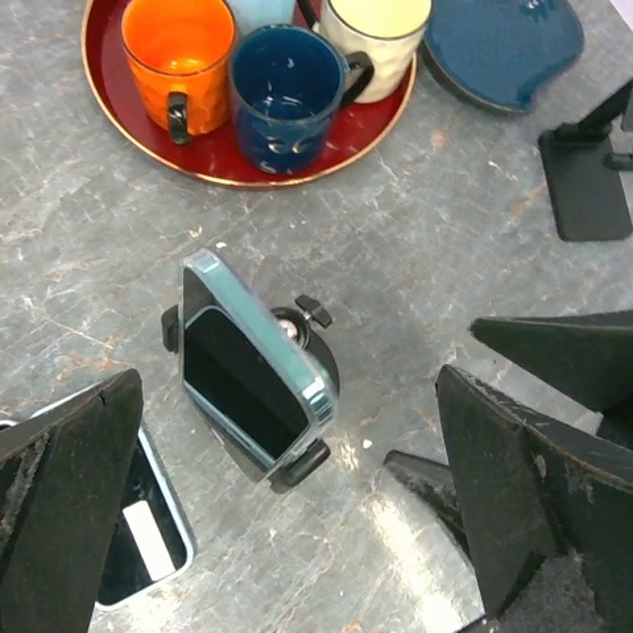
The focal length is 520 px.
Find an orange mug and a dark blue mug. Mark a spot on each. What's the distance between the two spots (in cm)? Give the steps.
Orange mug: pixel (177, 42), depth ≈ 43.7 cm
Dark blue mug: pixel (289, 73), depth ≈ 43.1 cm
Gap across the image ≈ 10.0 cm
Depth gap = 43.7 − 43.1 = 0.6 cm
Total distance = √(gap across the image² + depth gap²) = √(10.0² + 0.6²) = 10.0 cm
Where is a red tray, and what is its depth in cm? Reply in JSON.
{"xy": [212, 158], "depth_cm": 45.3}
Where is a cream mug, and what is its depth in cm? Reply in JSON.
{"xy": [385, 29], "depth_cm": 40.3}
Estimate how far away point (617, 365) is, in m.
0.232
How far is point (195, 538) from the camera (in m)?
0.379
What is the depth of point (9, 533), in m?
0.081
